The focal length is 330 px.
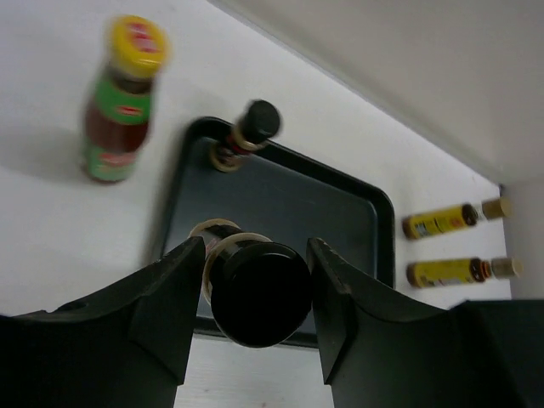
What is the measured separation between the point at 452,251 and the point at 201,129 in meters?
0.51

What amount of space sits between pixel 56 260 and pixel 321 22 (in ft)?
1.53

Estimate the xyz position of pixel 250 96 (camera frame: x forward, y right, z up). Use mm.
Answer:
(457, -21, 155)

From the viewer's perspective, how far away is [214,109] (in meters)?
0.42

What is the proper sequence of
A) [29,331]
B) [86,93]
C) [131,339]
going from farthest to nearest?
1. [86,93]
2. [131,339]
3. [29,331]

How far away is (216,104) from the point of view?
0.42m

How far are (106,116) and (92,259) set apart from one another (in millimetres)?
151

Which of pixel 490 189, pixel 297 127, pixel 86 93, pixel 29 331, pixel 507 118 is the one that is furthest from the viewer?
pixel 490 189

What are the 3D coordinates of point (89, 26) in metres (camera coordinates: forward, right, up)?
(0.364, -0.196, 0.202)

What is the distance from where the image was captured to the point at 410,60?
1.717ft

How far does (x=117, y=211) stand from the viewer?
1.091ft

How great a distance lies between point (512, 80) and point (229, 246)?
0.60 m

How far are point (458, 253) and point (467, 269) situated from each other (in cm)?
18.4

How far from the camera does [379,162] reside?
0.56 meters

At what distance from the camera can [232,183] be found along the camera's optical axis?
0.41 meters

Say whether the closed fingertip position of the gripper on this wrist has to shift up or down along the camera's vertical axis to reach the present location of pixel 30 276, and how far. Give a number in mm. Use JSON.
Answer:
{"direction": "down", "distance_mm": 42}

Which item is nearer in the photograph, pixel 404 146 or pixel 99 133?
pixel 99 133

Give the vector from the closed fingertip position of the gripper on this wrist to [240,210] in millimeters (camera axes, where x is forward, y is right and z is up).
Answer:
(255, -26, 15)

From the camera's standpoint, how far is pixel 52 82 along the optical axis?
0.33 meters

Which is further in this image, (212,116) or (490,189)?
(490,189)

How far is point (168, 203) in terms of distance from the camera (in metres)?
0.34

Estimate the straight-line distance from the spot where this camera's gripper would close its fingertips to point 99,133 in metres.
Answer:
0.17

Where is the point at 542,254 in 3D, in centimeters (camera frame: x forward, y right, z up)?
(71.5, 60.4, -10.0)

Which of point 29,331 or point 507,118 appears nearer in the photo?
point 29,331

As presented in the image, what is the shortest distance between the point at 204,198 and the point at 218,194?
1.9cm

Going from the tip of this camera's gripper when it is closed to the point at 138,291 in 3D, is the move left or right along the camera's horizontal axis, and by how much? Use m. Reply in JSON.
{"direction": "left", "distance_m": 0.028}

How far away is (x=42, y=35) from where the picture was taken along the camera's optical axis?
33.7 centimetres
